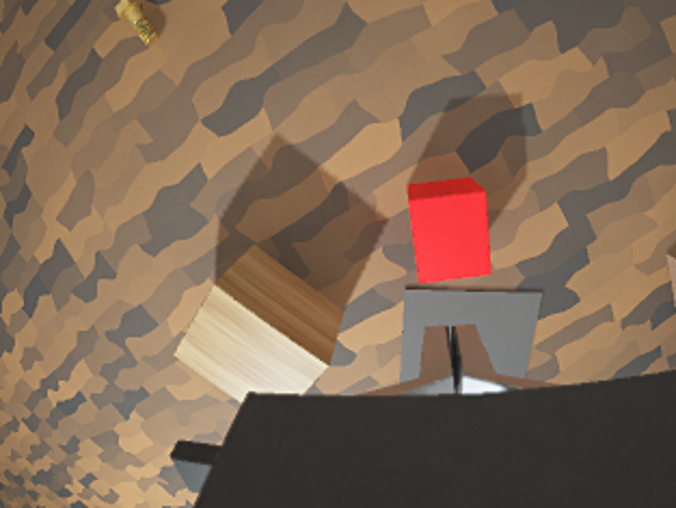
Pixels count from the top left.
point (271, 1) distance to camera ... 20 cm.
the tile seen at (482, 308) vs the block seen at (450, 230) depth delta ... 5 cm.
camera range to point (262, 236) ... 24 cm.
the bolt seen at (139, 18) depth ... 20 cm.
